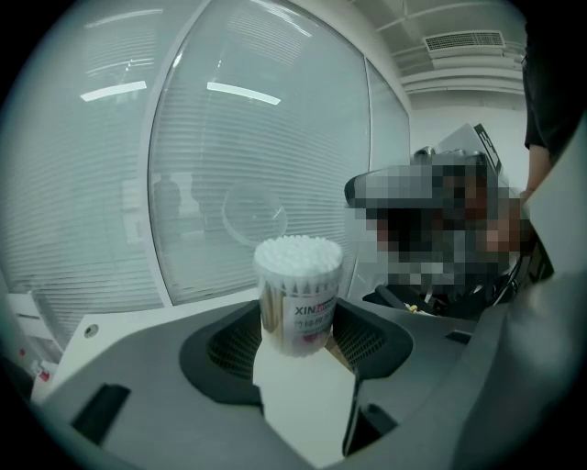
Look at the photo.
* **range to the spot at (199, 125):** 30.7cm
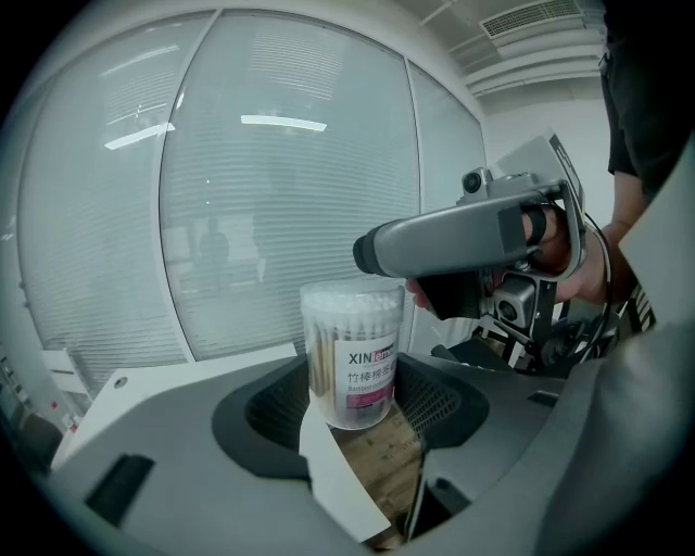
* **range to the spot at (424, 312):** 91.9cm
